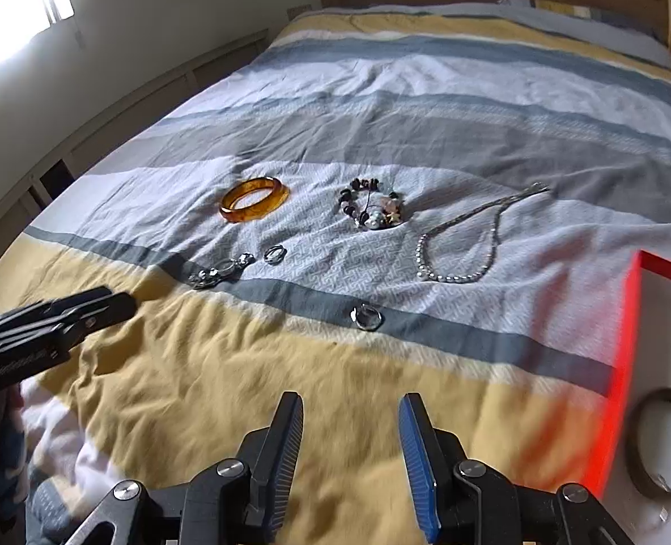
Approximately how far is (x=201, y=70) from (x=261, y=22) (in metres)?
0.57

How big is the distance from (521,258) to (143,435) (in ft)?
1.02

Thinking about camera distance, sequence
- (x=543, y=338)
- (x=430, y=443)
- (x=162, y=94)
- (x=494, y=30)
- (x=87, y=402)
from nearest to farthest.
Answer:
(x=430, y=443) < (x=543, y=338) < (x=87, y=402) < (x=494, y=30) < (x=162, y=94)

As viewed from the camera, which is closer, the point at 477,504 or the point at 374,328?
the point at 477,504

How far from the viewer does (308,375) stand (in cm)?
21.4

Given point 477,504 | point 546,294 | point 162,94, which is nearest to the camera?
point 477,504

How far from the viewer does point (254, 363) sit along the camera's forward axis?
0.23 m

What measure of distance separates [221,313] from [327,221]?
0.415ft

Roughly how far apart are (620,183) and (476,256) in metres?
0.22

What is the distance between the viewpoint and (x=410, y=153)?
1.243 ft

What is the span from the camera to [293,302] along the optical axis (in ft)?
0.86

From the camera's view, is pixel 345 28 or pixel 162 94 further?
pixel 162 94

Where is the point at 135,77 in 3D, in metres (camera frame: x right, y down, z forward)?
(-0.907, -0.910, 1.215)

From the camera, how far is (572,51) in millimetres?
760

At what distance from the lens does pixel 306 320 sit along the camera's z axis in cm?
24.9

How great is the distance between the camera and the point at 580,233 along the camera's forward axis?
9.70 inches

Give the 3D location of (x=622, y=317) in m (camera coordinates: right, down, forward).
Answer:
(0.206, 0.026, 0.188)

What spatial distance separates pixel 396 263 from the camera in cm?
26.9

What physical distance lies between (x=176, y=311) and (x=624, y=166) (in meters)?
0.51

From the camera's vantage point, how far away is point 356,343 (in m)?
0.23

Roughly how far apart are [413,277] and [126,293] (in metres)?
0.20

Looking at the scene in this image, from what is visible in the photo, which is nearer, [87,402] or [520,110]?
[87,402]

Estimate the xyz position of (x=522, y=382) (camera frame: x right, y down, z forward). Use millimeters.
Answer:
(111, 63, 179)
